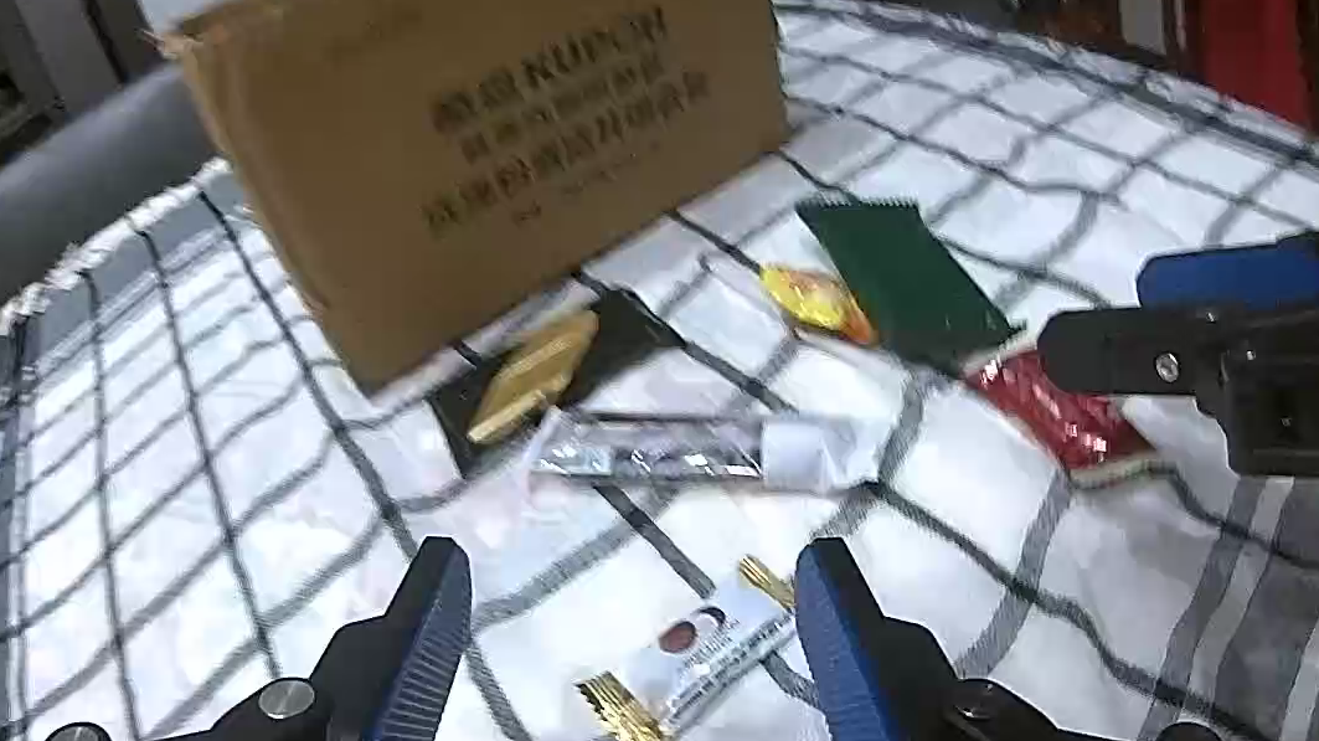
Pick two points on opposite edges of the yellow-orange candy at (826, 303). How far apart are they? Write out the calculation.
True size: about 3.7 cm
Edge pixels: (760, 279), (865, 317)
Apparent size = sqrt((865 - 760)^2 + (317 - 279)^2) = 112 px
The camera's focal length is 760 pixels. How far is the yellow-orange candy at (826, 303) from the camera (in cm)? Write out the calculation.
Depth = focal length * true size / apparent size = 760 * 3.7 / 112 = 25.1 cm
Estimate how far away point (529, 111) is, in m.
0.269
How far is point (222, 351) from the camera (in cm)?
35.0
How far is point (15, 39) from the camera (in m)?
1.083
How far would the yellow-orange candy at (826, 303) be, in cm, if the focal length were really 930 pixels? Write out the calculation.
Depth = focal length * true size / apparent size = 930 * 3.7 / 112 = 30.7 cm
